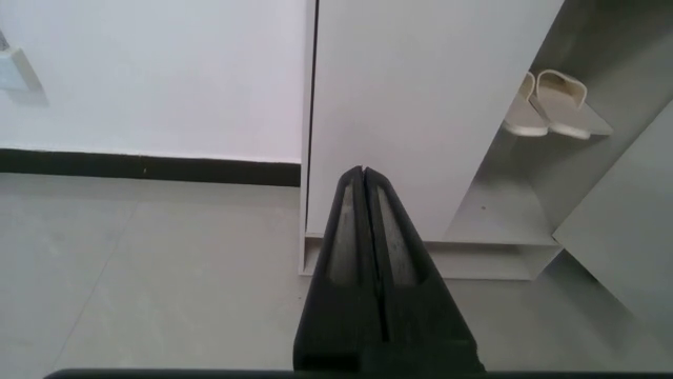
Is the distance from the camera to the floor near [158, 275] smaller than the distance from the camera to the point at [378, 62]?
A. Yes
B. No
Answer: B
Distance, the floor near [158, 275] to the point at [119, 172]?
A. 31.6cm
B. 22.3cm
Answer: A
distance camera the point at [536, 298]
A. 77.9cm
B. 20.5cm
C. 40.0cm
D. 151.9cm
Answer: A
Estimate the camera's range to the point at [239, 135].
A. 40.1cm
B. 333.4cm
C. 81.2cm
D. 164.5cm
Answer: C
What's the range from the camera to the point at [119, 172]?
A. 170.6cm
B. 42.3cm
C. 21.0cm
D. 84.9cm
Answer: D
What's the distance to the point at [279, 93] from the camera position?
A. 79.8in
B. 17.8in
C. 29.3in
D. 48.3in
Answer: C
